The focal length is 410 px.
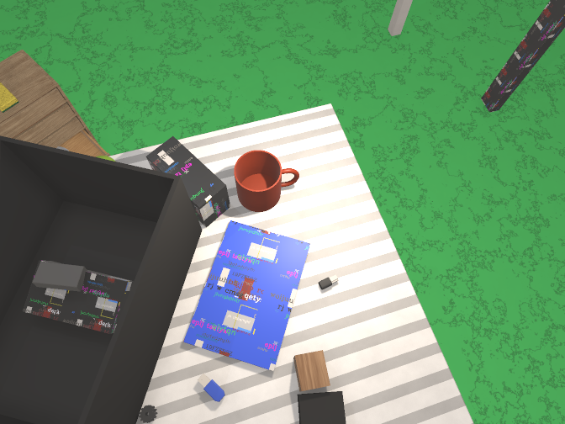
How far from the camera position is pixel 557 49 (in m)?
2.343

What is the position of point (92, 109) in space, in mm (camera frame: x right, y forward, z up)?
(-964, 2076, 519)

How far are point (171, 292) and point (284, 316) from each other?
0.205 metres

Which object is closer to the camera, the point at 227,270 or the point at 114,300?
the point at 114,300

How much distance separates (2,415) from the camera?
0.673 m

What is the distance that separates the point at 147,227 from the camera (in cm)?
81.7

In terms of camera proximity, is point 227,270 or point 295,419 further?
point 227,270

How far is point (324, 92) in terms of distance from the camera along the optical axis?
2.166m

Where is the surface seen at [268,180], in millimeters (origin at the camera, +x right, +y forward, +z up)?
(-30, 868, 67)

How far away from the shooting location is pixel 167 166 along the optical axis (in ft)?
2.527

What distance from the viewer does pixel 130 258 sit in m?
0.790

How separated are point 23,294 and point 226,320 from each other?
0.379 meters

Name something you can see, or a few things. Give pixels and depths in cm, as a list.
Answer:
- box (60, 276): 69.2 cm
- gear (145, 416): 66.8 cm
- book (249, 295): 76.0 cm

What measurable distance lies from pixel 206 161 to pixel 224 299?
0.307 m

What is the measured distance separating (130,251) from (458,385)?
139.4cm

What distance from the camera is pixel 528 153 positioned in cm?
204.4

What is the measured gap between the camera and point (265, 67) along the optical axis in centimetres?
222.3

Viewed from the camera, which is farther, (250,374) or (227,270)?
(227,270)
